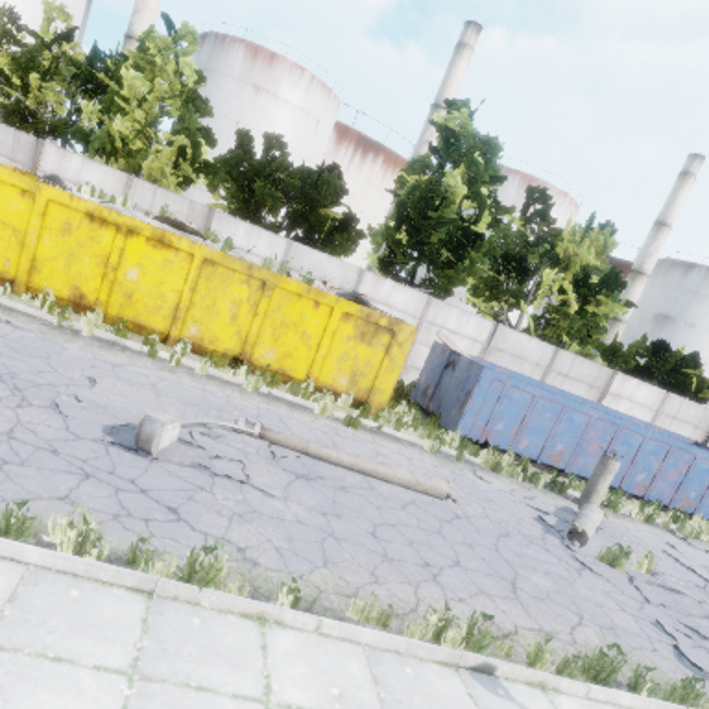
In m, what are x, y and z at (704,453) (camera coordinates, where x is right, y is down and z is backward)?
(10.83, 3.16, -18.62)

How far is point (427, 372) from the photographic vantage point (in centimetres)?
2049

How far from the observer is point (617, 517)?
15.4 m

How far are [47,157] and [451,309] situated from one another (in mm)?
15214

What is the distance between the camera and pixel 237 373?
14.2 m

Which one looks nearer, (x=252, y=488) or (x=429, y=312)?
(x=252, y=488)

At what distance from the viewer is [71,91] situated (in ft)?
84.4

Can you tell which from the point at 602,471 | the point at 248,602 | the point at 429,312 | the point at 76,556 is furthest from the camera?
the point at 429,312

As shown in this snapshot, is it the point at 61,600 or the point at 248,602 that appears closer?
the point at 61,600

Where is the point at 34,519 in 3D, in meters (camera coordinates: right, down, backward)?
(-2.76, 1.43, -4.82)

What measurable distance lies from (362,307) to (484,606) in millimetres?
9488

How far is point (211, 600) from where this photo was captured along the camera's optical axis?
4.91 metres

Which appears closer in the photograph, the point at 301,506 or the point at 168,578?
the point at 168,578

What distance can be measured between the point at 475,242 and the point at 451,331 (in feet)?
14.1

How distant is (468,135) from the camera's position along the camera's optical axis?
2547 cm

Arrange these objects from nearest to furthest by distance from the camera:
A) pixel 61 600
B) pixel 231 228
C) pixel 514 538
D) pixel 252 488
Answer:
pixel 61 600
pixel 252 488
pixel 514 538
pixel 231 228

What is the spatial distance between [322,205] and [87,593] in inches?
929

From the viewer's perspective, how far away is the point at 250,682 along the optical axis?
13.8 ft

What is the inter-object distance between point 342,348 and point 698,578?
9.57m

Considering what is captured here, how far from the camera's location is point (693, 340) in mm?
61175

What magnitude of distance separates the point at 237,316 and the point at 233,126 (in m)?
38.5

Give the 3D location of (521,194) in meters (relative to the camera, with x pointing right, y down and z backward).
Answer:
(14.48, -13.58, -54.42)

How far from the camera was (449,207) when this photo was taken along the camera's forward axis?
24085 millimetres
